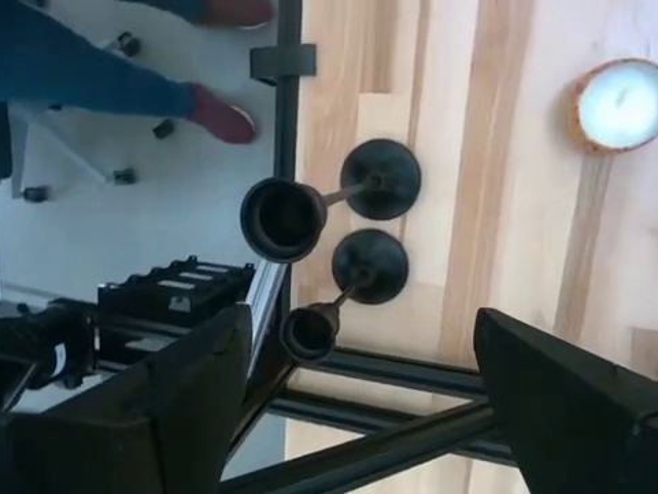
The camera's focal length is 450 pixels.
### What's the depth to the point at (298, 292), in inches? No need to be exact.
17 in or so.

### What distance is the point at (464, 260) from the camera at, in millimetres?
Roughly 376 mm from the viewpoint.

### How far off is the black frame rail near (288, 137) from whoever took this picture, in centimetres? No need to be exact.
40 cm, roughly.

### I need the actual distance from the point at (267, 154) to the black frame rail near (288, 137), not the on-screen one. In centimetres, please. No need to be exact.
Just about 90 cm.

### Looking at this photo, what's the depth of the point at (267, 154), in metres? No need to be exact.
1.27 m.

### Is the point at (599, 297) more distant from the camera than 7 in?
Yep

